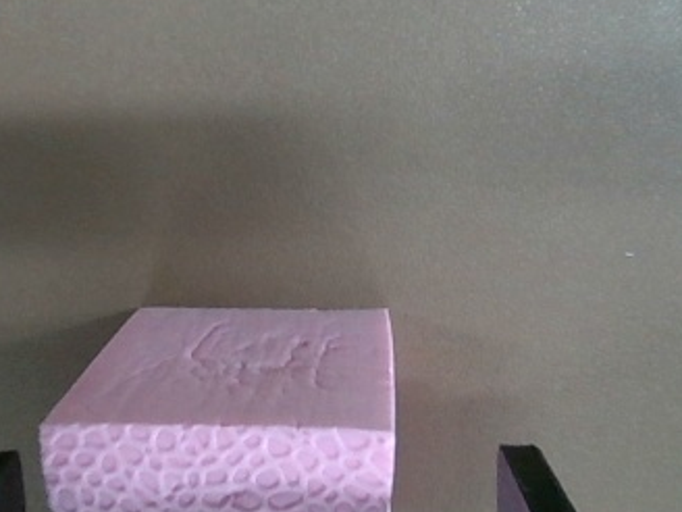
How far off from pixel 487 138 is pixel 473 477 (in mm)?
82

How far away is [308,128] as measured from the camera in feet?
0.595

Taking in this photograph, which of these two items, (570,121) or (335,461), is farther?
(570,121)

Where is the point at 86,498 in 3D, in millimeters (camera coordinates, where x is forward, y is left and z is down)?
(137, 42, 40)

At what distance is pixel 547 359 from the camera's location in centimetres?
19.4

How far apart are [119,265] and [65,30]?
0.056 m

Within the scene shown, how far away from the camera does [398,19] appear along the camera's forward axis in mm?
175

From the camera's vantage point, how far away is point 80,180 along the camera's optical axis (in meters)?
0.186

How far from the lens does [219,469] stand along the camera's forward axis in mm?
135

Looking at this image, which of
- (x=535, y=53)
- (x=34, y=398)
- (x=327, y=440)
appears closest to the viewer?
(x=327, y=440)

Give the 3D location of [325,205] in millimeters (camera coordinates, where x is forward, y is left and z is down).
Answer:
(186, 4, -12)

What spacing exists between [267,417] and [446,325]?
0.219 feet

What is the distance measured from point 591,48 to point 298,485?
0.111 meters

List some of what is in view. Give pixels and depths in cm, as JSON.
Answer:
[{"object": "pink block", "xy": [229, 498], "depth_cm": 13.6}]

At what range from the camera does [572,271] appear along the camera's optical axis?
0.188m

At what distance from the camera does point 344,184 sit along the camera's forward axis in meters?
0.184

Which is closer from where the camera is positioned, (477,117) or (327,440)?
(327,440)

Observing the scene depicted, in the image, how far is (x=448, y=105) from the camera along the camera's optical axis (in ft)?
0.588
